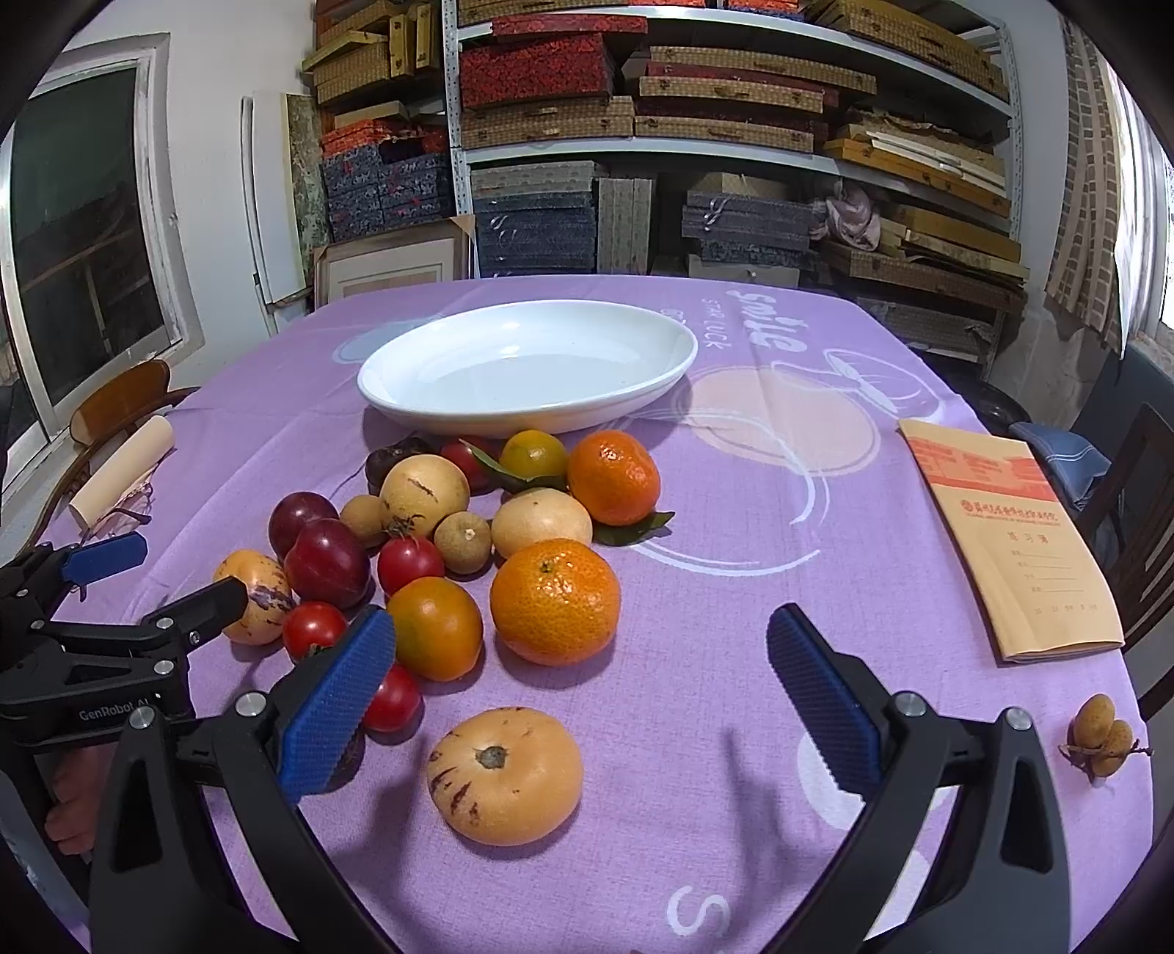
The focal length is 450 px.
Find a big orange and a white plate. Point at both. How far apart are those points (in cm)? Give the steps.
Big orange: pixel (556, 594), depth ≈ 14.7 cm
White plate: pixel (548, 365), depth ≈ 36.7 cm
Gap in the image plane ≈ 13.6 cm
Depth gap = 36.7 - 14.7 = 22.0 cm
Total distance = √(gap in the image plane² + depth gap²) = √(13.6² + 22.0²) = 25.9 cm
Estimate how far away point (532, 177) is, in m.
1.17
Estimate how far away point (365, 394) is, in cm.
26.7
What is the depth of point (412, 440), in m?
0.26
